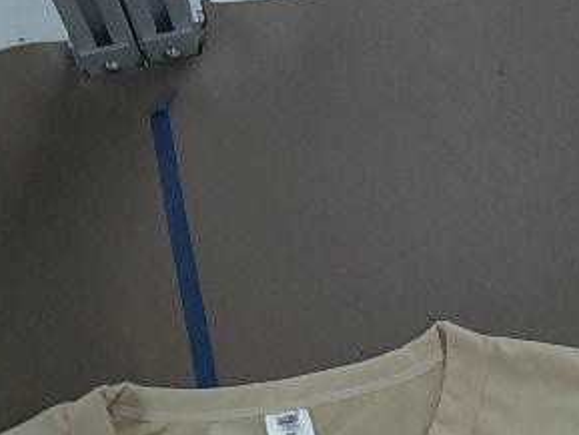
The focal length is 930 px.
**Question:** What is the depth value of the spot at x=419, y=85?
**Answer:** The spot at x=419, y=85 sits about 50 cm away.

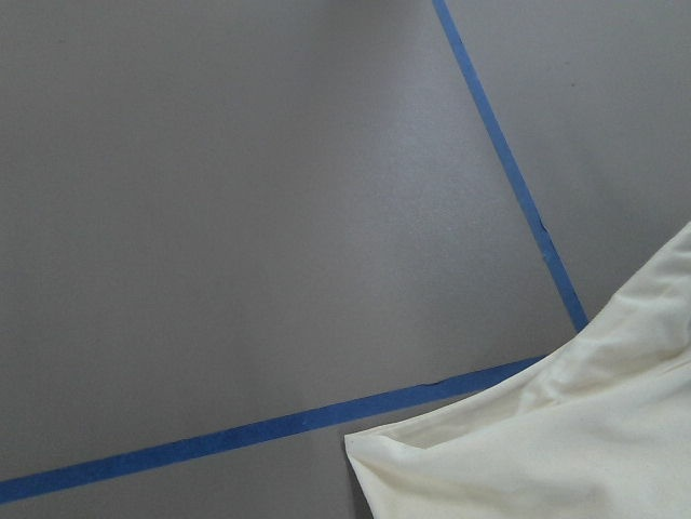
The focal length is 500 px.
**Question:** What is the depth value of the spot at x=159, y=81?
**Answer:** The spot at x=159, y=81 sits about 34 cm away.

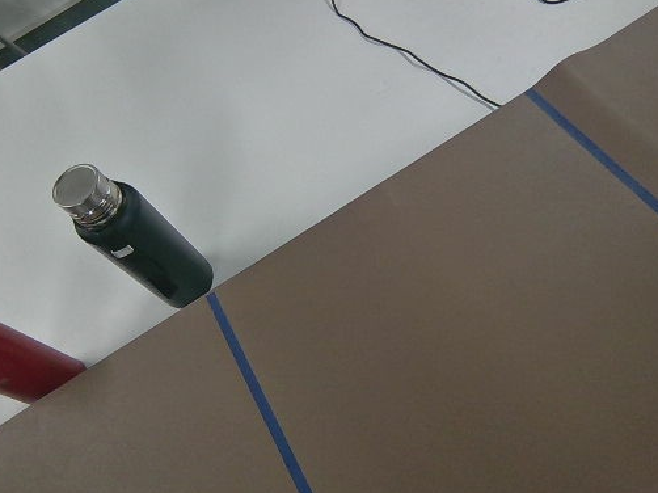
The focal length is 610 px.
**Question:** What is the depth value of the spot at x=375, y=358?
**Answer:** The spot at x=375, y=358 sits about 55 cm away.

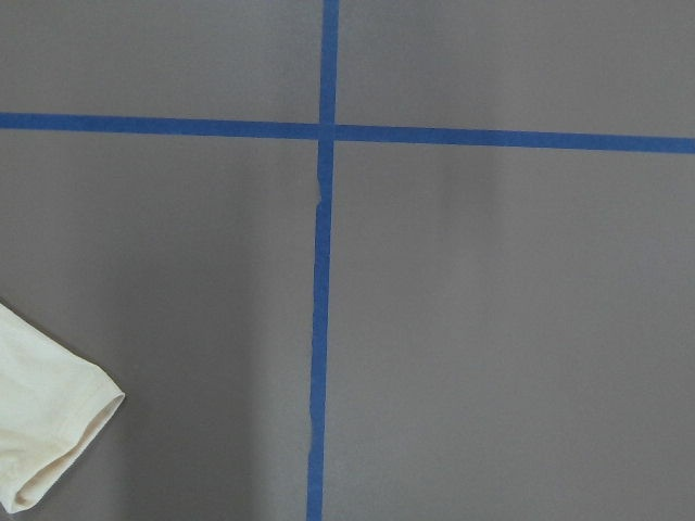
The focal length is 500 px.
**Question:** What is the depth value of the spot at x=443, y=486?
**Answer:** The spot at x=443, y=486 sits about 32 cm away.

